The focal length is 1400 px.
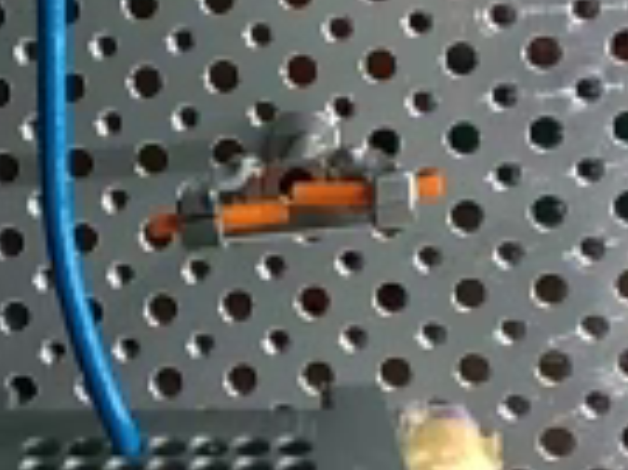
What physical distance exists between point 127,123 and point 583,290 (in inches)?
4.70

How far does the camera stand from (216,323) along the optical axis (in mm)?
351

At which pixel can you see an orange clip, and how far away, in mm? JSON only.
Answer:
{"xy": [281, 216], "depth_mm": 200}

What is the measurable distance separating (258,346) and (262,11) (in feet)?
0.272

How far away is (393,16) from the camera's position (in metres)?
0.344

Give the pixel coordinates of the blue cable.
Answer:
[53, 16]

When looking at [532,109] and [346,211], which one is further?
[532,109]

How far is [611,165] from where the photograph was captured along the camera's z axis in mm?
350

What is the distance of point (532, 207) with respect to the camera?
1.177 ft

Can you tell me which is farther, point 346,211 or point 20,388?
point 20,388

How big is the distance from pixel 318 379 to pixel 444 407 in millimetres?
32

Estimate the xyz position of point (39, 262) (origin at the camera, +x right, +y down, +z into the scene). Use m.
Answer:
(-0.069, 0.007, 0.350)

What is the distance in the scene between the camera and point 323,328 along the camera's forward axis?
35.3 centimetres

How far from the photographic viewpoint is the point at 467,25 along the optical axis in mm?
345

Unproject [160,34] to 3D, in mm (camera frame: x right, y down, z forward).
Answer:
(-38, -49, 344)

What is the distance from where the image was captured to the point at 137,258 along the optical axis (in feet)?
1.146

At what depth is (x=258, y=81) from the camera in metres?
0.345

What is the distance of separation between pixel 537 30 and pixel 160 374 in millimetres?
127
